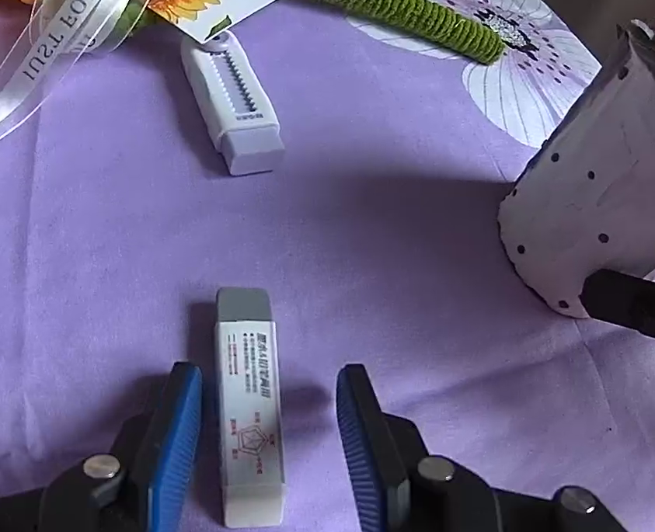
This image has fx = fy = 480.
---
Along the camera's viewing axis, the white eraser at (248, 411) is 5 inches out.
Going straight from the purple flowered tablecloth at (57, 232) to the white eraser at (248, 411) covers 3 inches.
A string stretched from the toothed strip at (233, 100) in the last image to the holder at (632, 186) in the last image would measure 6 inches.
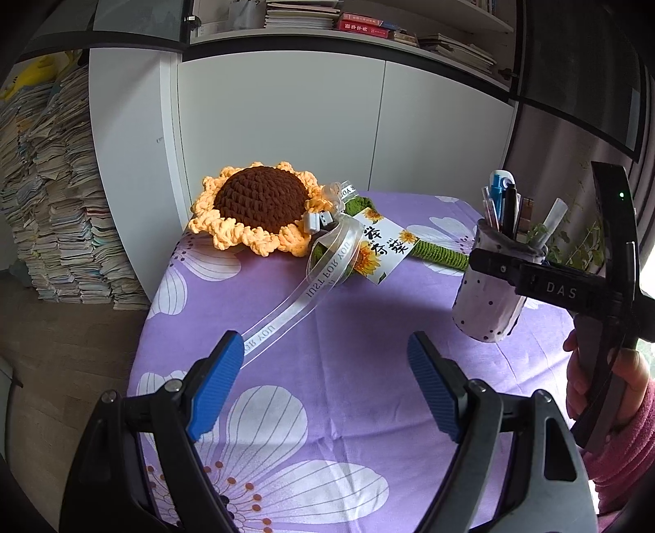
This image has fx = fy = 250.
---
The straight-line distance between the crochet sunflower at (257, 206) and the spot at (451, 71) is 28 inches.
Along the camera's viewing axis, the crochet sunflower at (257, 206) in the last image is 11 inches out.
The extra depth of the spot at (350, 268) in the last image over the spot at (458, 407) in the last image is 8 inches.
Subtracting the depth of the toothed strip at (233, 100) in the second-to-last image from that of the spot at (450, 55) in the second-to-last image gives 3 inches.
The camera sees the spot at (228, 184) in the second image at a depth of 12 inches.
